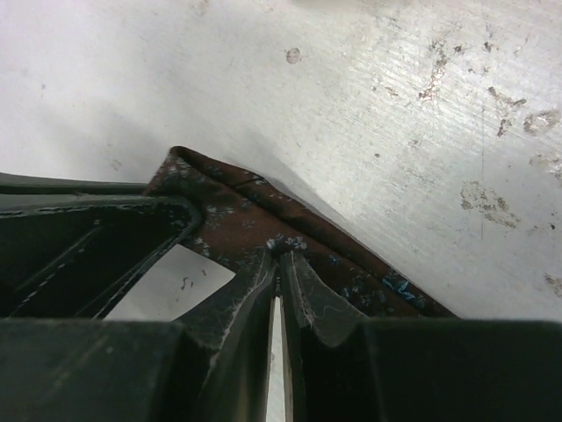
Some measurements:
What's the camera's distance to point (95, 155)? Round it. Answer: In camera coordinates, point (95, 155) has a depth of 24 cm.
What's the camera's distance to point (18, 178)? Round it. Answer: In camera coordinates, point (18, 178) has a depth of 14 cm.
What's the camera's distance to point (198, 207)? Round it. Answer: In camera coordinates, point (198, 207) has a depth of 16 cm.
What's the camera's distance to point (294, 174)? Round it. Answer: In camera coordinates, point (294, 174) has a depth of 17 cm.
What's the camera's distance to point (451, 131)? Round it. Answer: In camera coordinates, point (451, 131) has a depth of 14 cm.
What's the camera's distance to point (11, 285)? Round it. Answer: In camera coordinates, point (11, 285) has a depth of 13 cm.
